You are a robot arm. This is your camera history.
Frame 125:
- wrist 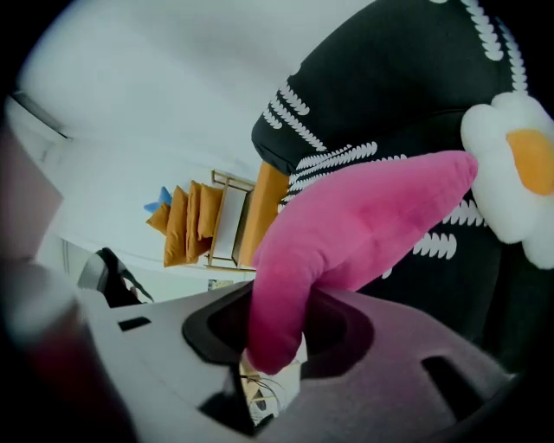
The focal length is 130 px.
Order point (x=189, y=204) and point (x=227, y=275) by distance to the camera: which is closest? Between point (x=227, y=275) and point (x=189, y=204), the nearer to the camera turns out to be point (x=189, y=204).
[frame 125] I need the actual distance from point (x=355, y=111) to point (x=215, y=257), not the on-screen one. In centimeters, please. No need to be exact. The distance from point (x=355, y=111) to point (x=215, y=257) is 132cm.
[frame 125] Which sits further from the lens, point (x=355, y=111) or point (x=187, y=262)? In terms of distance to the camera, between point (x=187, y=262) and point (x=355, y=111) the larger belongs to point (x=187, y=262).
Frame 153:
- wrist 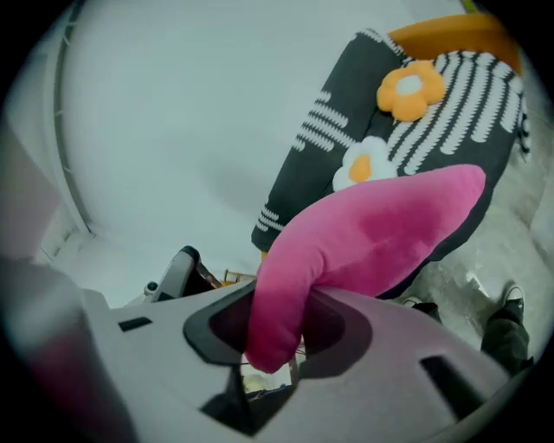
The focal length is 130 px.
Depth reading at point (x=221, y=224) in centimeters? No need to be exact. From where the picture was taken, point (x=221, y=224) is about 98cm away.
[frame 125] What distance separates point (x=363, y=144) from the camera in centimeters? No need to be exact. Point (x=363, y=144) lies at roughly 34cm from the camera.
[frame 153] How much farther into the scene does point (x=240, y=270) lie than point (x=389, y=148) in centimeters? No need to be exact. The depth of point (x=240, y=270) exceeds that of point (x=389, y=148) by 104cm.
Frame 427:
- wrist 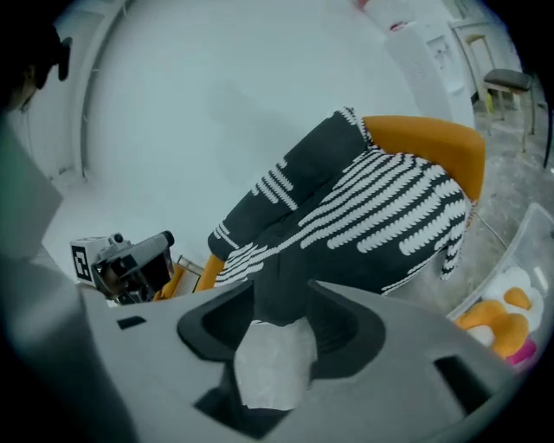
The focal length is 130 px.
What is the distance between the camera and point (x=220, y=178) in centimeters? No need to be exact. Seen from the camera, point (x=220, y=178) lies at a depth of 87cm.
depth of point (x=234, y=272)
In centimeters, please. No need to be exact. Looking through the camera, point (x=234, y=272) is about 93cm away.
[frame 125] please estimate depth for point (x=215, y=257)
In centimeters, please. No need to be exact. The camera's distance to point (x=215, y=257) comes out to 109cm.
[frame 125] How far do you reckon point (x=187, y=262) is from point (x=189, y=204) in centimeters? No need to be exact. Measured point to point, point (x=187, y=262) and point (x=189, y=204) are 42cm apart.
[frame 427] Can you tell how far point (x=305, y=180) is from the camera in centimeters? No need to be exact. Point (x=305, y=180) is at a depth of 75cm.
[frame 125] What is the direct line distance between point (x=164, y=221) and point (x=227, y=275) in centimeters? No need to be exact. Going straight from point (x=164, y=221) to point (x=227, y=275) covers 78cm.
